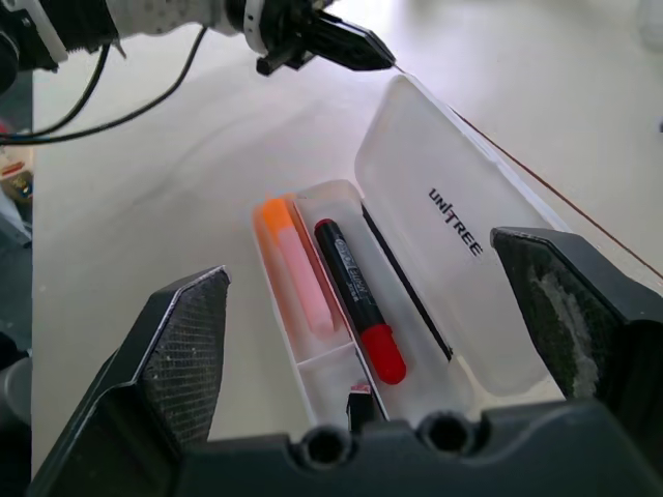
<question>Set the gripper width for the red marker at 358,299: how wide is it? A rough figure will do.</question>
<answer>17 millimeters.</answer>
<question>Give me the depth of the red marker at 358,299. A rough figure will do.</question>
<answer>248 millimeters.</answer>
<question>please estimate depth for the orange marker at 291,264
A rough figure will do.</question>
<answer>264 millimeters.</answer>
